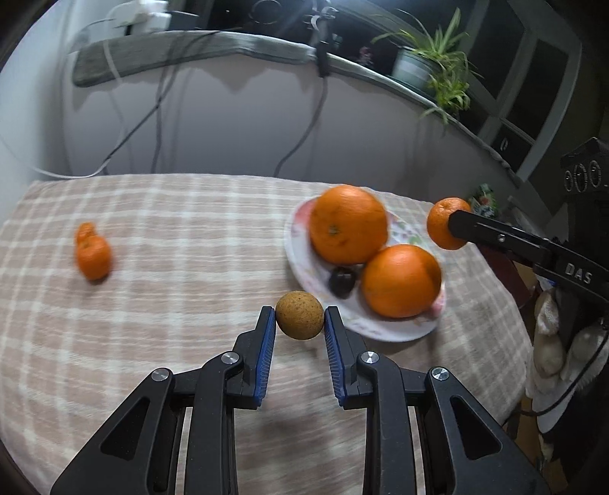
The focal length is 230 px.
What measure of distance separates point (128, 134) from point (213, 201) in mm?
277

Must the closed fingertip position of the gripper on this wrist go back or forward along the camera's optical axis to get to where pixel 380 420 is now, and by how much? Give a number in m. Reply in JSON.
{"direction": "back", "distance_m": 0.081}

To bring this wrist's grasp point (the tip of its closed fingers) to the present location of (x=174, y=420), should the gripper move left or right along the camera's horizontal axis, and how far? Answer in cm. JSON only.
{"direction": "left", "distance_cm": 4.1}

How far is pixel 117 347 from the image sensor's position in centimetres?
12.0

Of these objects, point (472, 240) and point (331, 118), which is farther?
point (331, 118)

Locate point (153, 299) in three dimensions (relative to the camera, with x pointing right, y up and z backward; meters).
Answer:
(-0.115, -0.036, -0.155)

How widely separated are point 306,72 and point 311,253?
1.087ft

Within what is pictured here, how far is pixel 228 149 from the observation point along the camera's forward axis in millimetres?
401

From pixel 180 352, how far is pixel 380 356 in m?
0.13

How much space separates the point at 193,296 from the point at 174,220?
0.09 metres

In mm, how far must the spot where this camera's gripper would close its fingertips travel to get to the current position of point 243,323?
60

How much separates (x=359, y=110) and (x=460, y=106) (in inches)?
8.05

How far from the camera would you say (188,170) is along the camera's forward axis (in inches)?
16.05

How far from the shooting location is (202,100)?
312 millimetres

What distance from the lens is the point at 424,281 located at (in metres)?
0.17

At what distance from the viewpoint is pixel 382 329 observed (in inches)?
6.65

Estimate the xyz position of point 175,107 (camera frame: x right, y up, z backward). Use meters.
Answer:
(-0.215, 0.251, -0.305)

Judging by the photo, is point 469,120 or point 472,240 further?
point 469,120

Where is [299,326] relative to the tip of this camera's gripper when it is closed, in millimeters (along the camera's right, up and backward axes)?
(0, -1, 19)

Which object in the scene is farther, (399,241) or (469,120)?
(469,120)

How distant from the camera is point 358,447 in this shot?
12.0 cm

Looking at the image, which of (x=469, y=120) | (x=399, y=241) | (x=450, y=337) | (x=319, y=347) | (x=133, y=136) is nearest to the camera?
(x=319, y=347)

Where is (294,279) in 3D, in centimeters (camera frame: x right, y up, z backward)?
(-0.6, -2.4, -20.9)

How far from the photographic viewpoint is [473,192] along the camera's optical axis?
67.9cm

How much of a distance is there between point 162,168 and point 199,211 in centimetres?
26.0

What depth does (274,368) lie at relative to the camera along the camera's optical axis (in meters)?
0.15

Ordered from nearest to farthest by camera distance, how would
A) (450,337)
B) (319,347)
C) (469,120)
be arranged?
(319,347), (450,337), (469,120)
